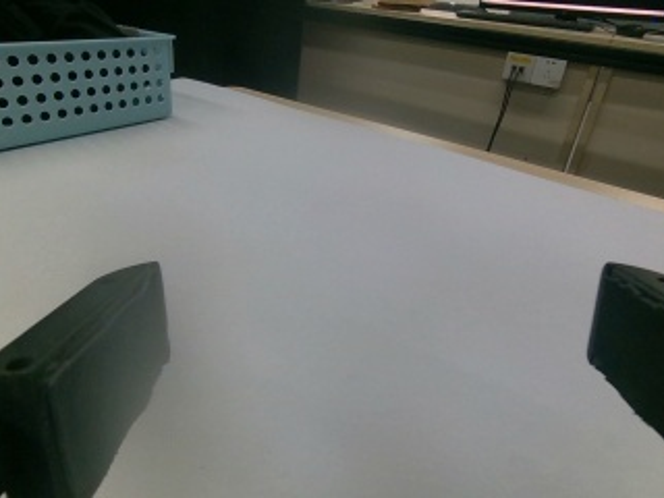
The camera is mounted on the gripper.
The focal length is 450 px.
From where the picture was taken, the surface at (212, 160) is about three hundred ninety-nine millimetres away.
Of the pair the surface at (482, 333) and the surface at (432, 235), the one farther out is the surface at (432, 235).
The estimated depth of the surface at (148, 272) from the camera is eighty-four millimetres.
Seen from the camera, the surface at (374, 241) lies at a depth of two hundred ninety-nine millimetres.
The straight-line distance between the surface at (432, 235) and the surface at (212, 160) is two hundred six millimetres.
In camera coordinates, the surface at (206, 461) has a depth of one hundred fifty-eight millimetres.
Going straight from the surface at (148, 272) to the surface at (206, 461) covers one hundred two millimetres.
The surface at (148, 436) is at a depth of one hundred sixty-four millimetres.
